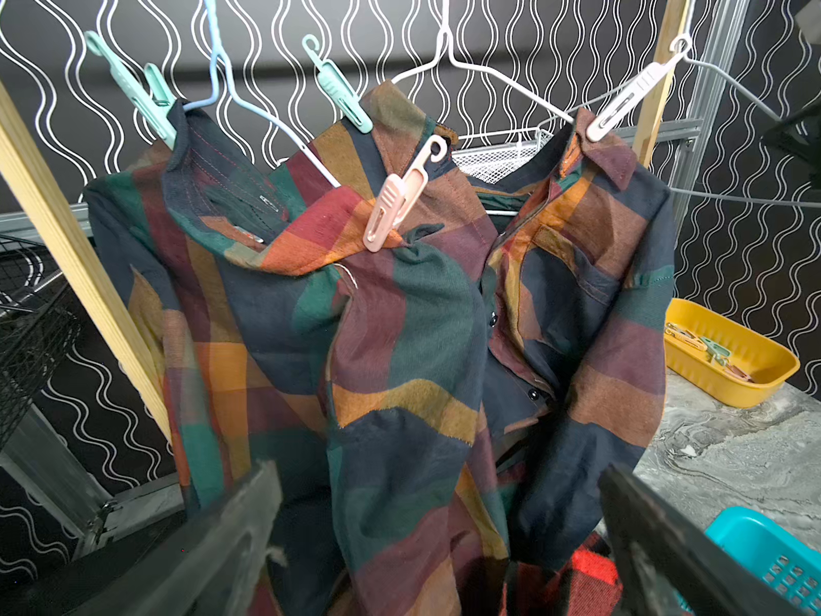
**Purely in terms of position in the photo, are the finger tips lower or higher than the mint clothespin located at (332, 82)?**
Lower

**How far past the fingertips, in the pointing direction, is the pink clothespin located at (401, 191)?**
Approx. 12.8 centimetres

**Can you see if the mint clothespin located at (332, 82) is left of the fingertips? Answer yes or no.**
Yes

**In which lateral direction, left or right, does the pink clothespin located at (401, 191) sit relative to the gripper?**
Left

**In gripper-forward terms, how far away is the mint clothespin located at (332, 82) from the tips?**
Approx. 24.5 centimetres

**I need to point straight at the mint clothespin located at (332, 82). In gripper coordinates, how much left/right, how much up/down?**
Left 8.4 centimetres / up 10.3 centimetres

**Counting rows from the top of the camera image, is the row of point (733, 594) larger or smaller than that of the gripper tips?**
Larger

